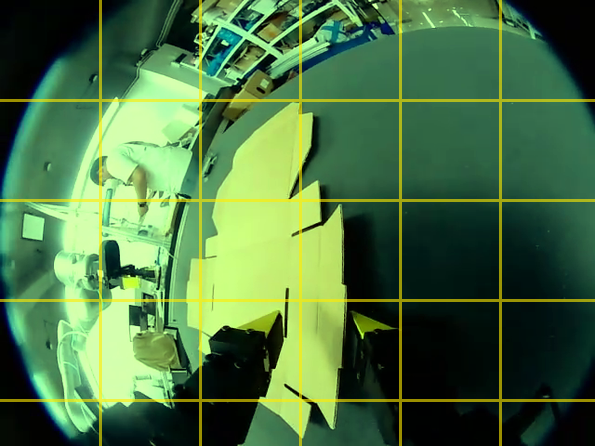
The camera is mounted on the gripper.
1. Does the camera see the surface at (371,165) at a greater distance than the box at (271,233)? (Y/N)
N
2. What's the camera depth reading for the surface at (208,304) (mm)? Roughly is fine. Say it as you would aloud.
three hundred one millimetres
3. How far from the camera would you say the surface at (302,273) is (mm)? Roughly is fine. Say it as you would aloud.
one hundred fifty-six millimetres
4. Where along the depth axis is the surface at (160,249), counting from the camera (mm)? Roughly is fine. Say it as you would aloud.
one thousand three hundred sixty-two millimetres
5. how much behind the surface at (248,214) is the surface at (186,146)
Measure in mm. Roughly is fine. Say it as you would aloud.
one thousand nine hundred eighty-nine millimetres
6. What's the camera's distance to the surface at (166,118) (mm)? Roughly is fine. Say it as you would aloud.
two thousand twenty millimetres
